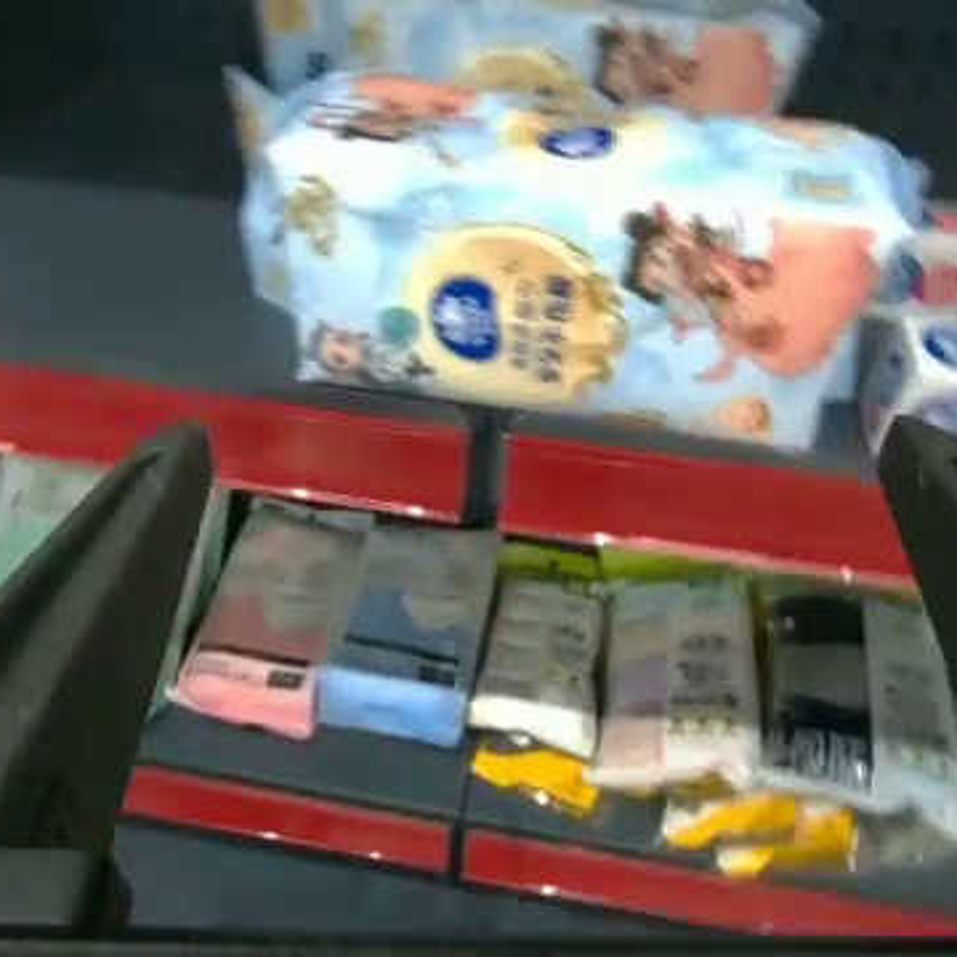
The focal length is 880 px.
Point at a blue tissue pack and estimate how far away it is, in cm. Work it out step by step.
Position in the image: (402, 660)
Edge pixels: (352, 617), (479, 643)
Size in the image = √((479 - 352)² + (643 - 617)²) = 130 px
Real size ≈ 10.9 cm
Depth = focal length × real size / size in the image = 880 × 10.9 / 130 = 73.8 cm
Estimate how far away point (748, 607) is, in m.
0.704
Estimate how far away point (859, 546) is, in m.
0.343
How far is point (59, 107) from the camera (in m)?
0.537
